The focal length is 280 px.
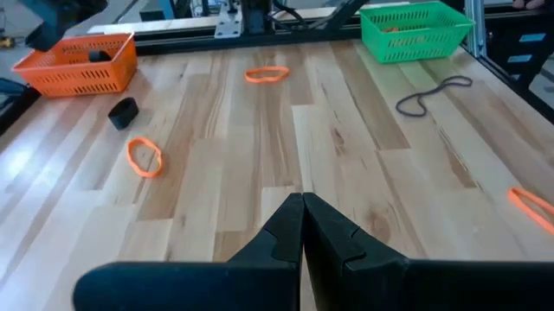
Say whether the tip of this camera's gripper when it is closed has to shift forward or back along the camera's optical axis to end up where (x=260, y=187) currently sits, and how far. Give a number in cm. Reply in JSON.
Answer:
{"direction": "forward", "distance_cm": 19.0}

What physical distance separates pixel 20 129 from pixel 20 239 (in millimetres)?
211

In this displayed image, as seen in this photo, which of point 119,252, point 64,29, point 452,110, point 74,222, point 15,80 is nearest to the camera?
point 119,252

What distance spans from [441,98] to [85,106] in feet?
1.738

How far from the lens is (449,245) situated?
24.2 centimetres

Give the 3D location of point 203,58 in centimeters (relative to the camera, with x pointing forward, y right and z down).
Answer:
(52.0, -13.9, -18.5)

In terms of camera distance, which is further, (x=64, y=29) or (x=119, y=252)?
(x=64, y=29)

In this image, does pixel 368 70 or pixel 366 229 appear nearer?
pixel 366 229

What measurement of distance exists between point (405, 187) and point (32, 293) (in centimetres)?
35.2

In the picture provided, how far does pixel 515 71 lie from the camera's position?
589 mm

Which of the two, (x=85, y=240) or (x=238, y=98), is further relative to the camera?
(x=238, y=98)

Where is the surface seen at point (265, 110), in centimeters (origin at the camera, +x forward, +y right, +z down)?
(39.6, -1.9, -6.7)

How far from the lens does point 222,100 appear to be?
0.418m

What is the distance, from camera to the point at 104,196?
0.303 m

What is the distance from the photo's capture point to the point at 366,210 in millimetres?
272

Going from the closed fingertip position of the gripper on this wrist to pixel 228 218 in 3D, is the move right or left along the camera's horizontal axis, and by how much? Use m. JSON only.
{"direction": "left", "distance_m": 0.060}

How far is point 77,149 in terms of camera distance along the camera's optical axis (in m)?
0.360

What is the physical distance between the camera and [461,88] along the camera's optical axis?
1.328ft

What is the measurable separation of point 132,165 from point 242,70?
0.805 feet

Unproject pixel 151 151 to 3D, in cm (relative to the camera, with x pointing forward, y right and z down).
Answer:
(35.0, -15.9, -0.8)

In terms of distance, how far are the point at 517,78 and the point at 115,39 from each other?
805 millimetres

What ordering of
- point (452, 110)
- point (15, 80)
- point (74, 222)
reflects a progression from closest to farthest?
1. point (74, 222)
2. point (452, 110)
3. point (15, 80)

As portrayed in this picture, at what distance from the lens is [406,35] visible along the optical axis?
42.8cm

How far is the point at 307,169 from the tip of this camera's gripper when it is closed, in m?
0.206

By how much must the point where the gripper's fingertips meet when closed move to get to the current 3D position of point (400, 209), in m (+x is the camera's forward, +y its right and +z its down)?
(0.161, 0.108, 0.031)

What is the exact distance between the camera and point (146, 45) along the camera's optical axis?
0.534 metres

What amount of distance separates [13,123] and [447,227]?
0.577 meters
